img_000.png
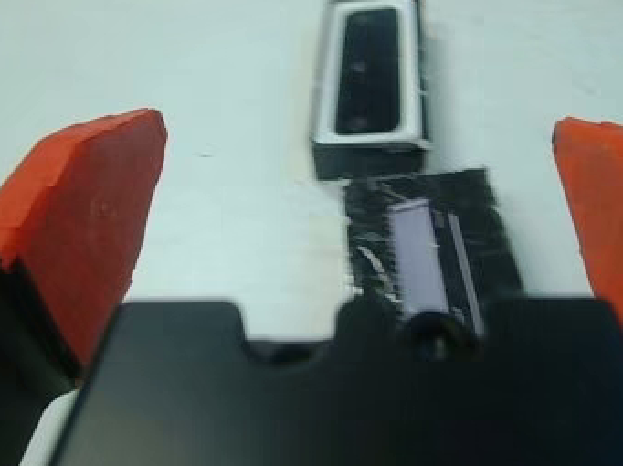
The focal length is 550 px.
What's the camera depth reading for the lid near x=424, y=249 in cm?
17.6 cm.
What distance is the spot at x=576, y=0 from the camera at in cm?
28.6 cm.
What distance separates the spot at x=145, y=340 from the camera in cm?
5.9 cm.
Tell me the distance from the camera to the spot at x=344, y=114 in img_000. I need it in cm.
22.2 cm.
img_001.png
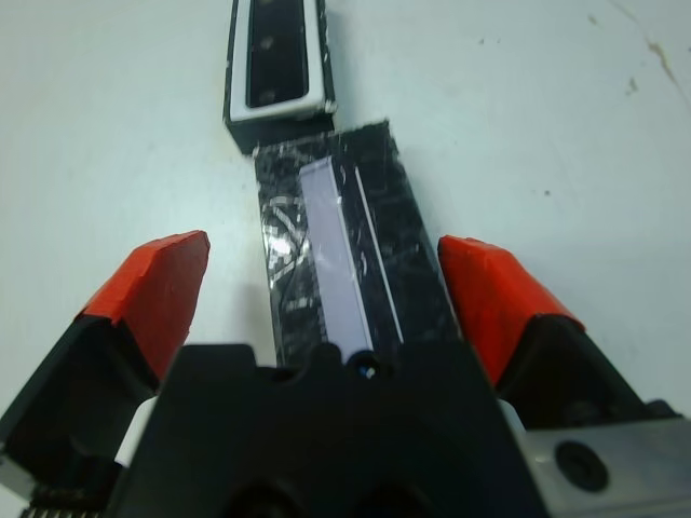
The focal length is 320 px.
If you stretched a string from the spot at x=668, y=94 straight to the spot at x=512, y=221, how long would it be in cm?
10.2 cm.
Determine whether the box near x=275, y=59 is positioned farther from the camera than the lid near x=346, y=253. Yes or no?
Yes.
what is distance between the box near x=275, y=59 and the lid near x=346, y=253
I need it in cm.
10.9 cm.
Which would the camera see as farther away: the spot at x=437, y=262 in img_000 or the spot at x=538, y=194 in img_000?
The spot at x=538, y=194 in img_000.
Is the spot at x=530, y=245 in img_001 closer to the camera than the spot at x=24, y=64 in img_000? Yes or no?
Yes.
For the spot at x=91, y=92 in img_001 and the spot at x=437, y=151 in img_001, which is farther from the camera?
The spot at x=91, y=92 in img_001.
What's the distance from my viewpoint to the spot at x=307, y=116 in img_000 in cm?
25.6 cm.
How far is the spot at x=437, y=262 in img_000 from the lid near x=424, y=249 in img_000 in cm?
0.6 cm.
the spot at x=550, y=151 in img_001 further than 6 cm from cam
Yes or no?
Yes.
